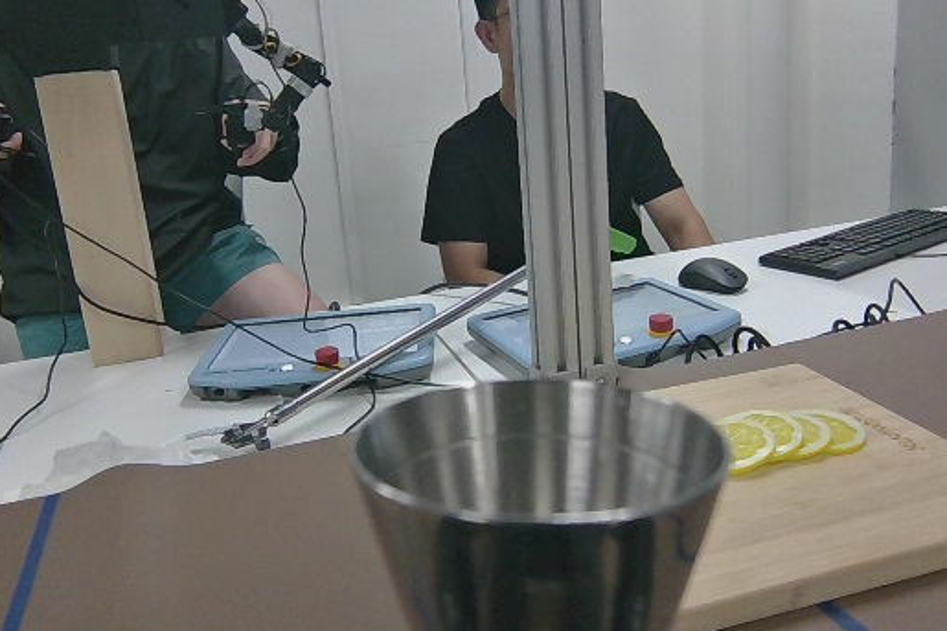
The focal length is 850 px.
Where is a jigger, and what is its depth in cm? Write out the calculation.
Pixel: (563, 582)
Edges: (381, 543), (699, 543)
Span in the image = 699 - 381 = 318 px
Physical span ≈ 8.1 cm
Distance = focal length × physical span / span in the image = 850 × 8.1 / 318 = 21.7 cm
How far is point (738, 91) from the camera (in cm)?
278.0
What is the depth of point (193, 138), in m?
1.549
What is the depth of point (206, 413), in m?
0.995
